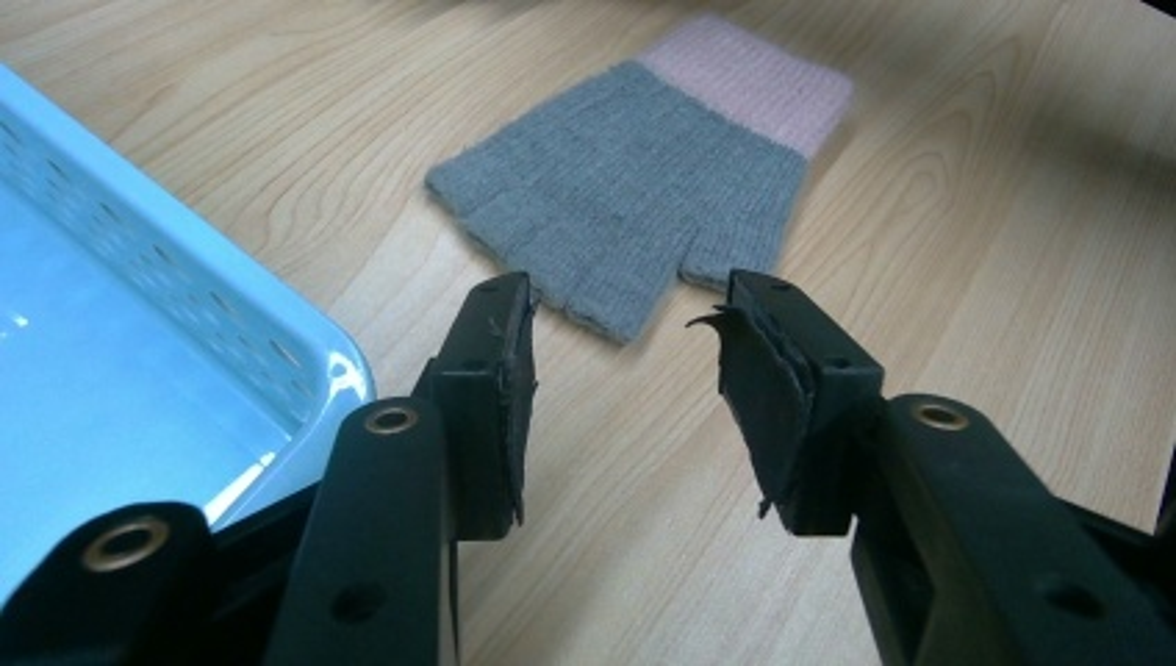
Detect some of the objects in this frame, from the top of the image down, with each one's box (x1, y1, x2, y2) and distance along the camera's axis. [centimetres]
1. gray knit glove: [427, 17, 851, 341], 22.5 cm
2. blue plastic basket: [0, 67, 374, 602], 16.8 cm

